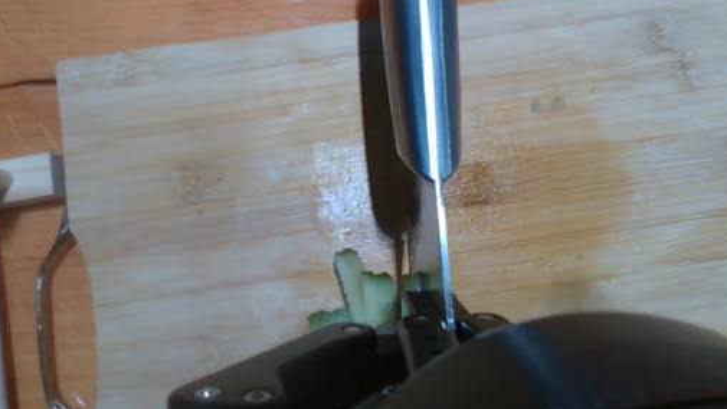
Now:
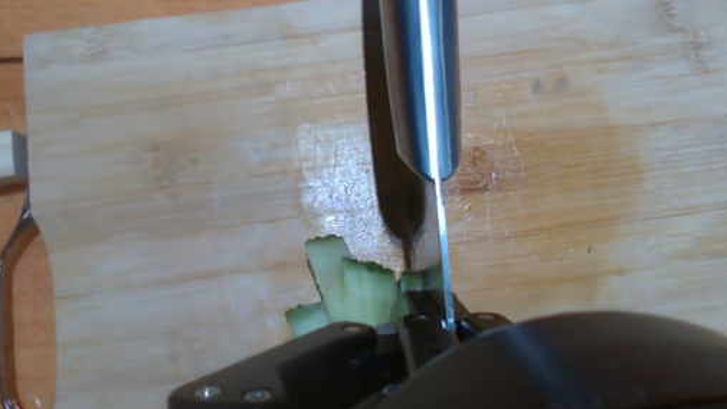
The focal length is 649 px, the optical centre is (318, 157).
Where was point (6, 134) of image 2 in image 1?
[44, 156]
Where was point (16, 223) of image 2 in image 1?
[55, 237]
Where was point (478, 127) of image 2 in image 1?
[480, 144]
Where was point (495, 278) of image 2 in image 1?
[496, 284]
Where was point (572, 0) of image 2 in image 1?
[568, 23]
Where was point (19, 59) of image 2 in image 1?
[51, 82]
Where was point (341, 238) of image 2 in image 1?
[355, 249]
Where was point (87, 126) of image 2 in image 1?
[118, 146]
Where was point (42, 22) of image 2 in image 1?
[70, 45]
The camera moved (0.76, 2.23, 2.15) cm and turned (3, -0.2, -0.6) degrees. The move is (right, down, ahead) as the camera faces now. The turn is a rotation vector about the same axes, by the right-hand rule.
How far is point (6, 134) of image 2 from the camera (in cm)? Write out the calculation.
In image 1: (44, 156)
Lens distortion: small
Without the rotation = (44, 156) rotated by (-3, 0.2, 0.6) degrees = (46, 187)
Disparity in y = 187 - 134 = 53 px
Pixels from centre = 187 - 157 = 30 px
Depth = (focal length × move down - pixels from centre × move ahead) / disparity = (649 × 2.23 - 30 × 2.15) / 53 = (1447.27 - 64.5) / 53 = 1382.77 / 53 = 26.1 cm
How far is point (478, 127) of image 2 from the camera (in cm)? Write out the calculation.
In image 1: (480, 144)
Lens distortion: small
Without the rotation = (480, 144) rotated by (-3, 0.2, 0.6) degrees = (482, 180)
Disparity in y = 180 - 127 = 53 px
Pixels from centre = 180 - 157 = 23 px
Depth = (focal length × move down - pixels from centre × move ahead) / disparity = (649 × 2.23 - 23 × 2.15) / 53 = (1447.27 - 49.45) / 53 = 1397.82 / 53 = 26.4 cm
